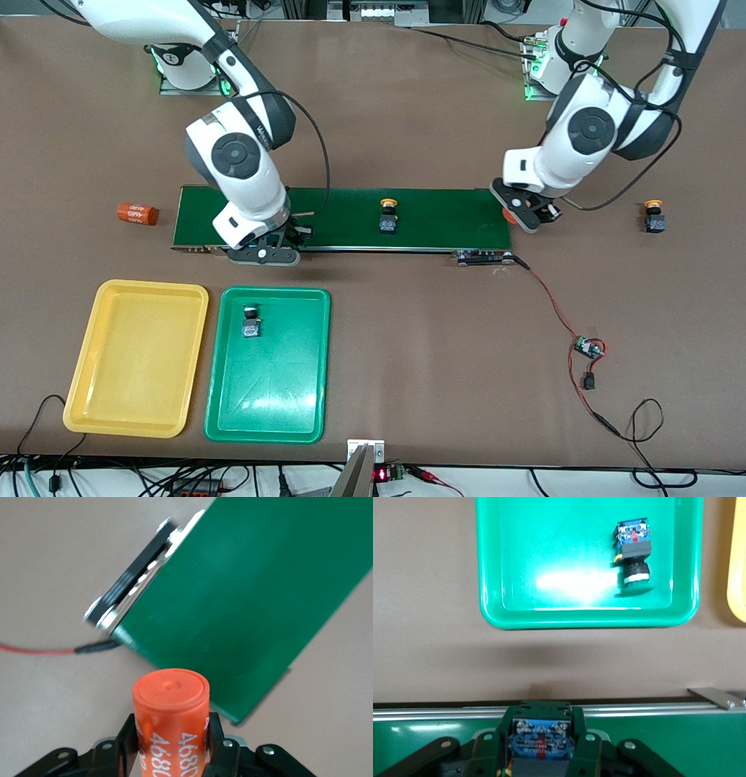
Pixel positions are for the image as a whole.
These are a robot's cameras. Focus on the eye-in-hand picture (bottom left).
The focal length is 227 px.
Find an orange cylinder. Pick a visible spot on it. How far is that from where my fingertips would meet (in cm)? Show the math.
Where the fingertips would meet: pixel (173, 724), depth ≈ 16.4 cm
Orange cylinder: pixel (170, 720), depth ≈ 11.6 cm
Ahead = object depth - fingertip depth = 11.6 - 16.4 = -4.8 cm
Right of the fingertips ≈ 0.1 cm
Down from the fingertips ≈ -2.0 cm
Straight-line distance = √(ahead² + right² + down²) = √((-4.8)² + 0.1² + (-2.0)²) = 5.2 cm
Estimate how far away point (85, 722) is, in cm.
28.3
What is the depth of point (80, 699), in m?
0.278
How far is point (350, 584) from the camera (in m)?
0.201
